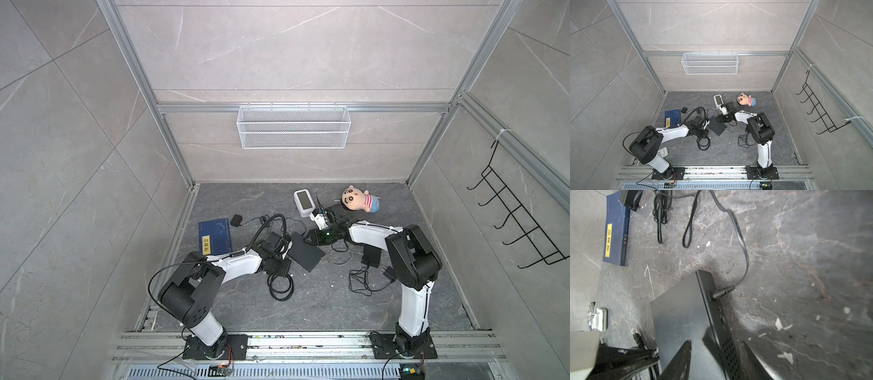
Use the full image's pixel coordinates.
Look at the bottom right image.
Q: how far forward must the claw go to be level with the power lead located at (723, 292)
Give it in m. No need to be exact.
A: 0.03
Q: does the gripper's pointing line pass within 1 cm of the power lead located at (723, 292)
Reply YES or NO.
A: NO
